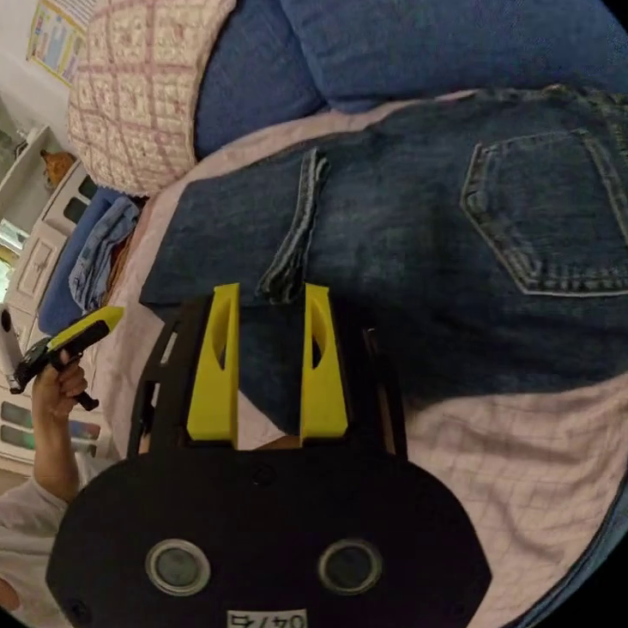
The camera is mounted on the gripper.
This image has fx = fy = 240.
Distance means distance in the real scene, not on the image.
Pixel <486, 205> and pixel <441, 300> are 12.0 centimetres apart.
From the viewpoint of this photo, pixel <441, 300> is 22.1 centimetres away.
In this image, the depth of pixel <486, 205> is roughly 21.1 centimetres.
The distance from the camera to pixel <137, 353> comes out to 49.4 centimetres.
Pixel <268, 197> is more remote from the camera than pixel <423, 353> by 17.8 centimetres.
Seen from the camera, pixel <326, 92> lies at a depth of 38.1 centimetres.
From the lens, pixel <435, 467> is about 19.1 centimetres away.
